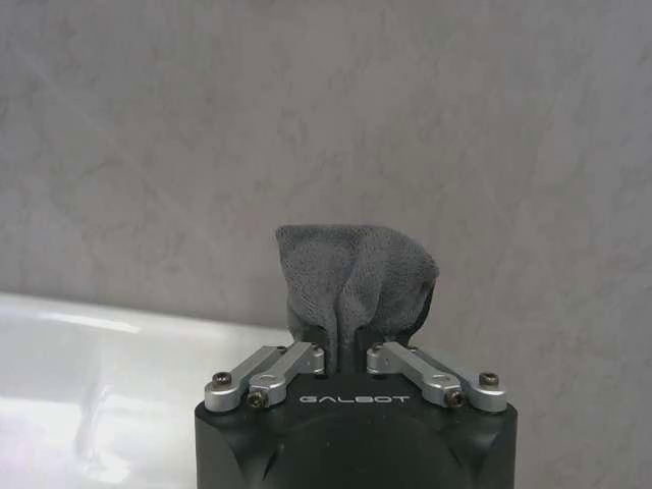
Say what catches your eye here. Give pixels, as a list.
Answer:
- dark grey towel (354,280)

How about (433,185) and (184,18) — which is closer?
(184,18)

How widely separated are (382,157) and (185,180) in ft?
0.496

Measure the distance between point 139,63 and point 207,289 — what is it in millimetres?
171

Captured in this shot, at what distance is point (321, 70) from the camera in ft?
0.912

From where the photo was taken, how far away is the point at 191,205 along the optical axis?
30.3 centimetres

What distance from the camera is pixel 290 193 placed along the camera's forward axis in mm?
309

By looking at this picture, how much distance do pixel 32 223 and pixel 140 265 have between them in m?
0.082

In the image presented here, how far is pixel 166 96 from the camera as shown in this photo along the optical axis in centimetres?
27.1

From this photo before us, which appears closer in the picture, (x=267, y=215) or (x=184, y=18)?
(x=184, y=18)

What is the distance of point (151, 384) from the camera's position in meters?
0.318

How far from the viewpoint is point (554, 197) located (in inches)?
13.29

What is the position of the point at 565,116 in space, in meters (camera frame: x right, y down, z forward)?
(0.194, -0.104, 0.310)

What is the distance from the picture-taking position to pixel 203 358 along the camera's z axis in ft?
1.059

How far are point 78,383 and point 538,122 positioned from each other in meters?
0.417

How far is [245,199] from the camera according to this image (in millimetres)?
306

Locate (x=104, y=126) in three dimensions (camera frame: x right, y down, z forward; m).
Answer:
(-0.152, -0.085, 0.275)

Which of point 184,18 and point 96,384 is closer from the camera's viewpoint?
point 184,18
